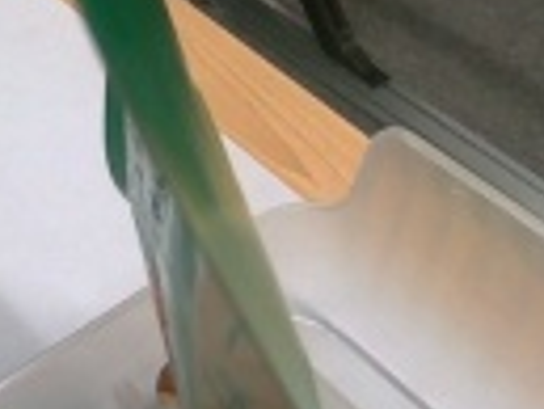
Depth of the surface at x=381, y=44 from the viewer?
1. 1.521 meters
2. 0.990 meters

1

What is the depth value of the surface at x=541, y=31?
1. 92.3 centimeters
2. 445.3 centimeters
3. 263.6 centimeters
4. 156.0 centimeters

4

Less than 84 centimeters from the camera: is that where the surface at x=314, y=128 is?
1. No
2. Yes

2

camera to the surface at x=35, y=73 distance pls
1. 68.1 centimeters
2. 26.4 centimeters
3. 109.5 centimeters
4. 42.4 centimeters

4

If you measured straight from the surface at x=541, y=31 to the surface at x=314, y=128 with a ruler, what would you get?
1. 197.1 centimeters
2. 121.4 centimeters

2

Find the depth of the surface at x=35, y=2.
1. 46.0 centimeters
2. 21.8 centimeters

1

